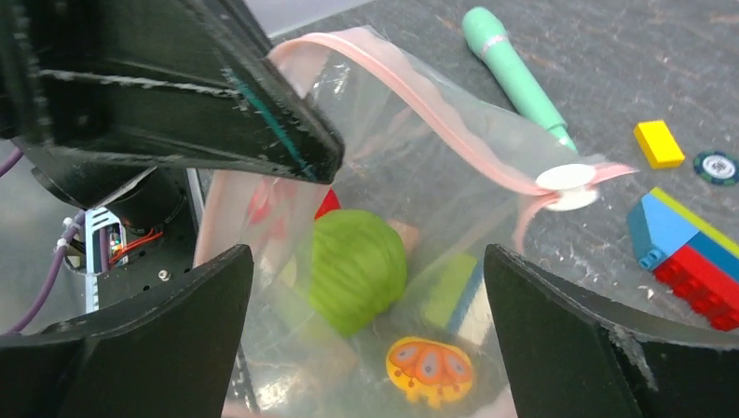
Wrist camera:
<question>Camera distance of pixel <224, 44>, in cm? Round it. Digits only.</question>
<answer>11</answer>
<question>Tell me the distance between the camera and pixel <254, 37>. (Unit: cm) Round it. Digits only.</question>
<answer>11</answer>
<question>Farther one, pixel <85, 390> or pixel <372, 353>?</question>
<answer>pixel <372, 353></answer>
<question>Tell me which of pixel <636, 410> and pixel <709, 239> is more distant from the lens.</question>
<answer>pixel <709, 239></answer>
<question>Report the depth value at pixel <35, 5>. (Unit: cm) Round it. Digits only.</question>
<answer>10</answer>
